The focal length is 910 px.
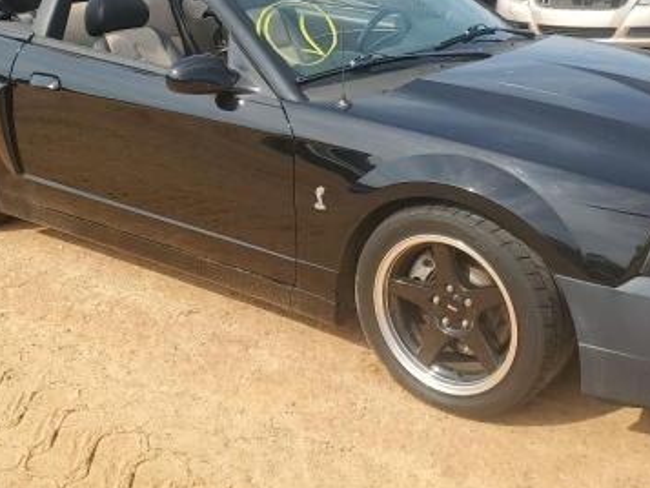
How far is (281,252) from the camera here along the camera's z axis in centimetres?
329

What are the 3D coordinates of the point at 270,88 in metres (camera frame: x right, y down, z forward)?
(-0.19, -0.55, 3.22)

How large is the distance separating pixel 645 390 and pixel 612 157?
0.69m

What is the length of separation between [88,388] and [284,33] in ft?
4.84

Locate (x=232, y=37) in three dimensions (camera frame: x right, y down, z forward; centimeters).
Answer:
(-34, -77, 335)

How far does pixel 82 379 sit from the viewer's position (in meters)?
3.38

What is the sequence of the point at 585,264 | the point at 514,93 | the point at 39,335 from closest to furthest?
the point at 585,264
the point at 514,93
the point at 39,335

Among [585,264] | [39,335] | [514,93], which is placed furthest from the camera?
[39,335]

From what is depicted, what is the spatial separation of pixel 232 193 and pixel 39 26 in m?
1.36

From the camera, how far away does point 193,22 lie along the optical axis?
402cm

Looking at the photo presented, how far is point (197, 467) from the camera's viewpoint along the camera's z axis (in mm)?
2880

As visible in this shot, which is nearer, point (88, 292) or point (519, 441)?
point (519, 441)

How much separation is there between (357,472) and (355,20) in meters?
1.76

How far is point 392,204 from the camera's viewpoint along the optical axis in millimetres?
2983

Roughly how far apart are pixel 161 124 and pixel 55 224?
95 cm

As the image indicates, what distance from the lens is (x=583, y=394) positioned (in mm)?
2841

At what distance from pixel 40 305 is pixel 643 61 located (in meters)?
2.73

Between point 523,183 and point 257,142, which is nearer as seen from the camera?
point 523,183

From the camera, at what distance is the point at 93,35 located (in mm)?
3857

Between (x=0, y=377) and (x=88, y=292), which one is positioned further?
(x=88, y=292)

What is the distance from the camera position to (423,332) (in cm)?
309

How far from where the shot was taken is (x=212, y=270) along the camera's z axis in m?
3.56

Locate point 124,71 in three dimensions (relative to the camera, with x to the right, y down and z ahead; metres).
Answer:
(-0.79, -0.68, 3.62)
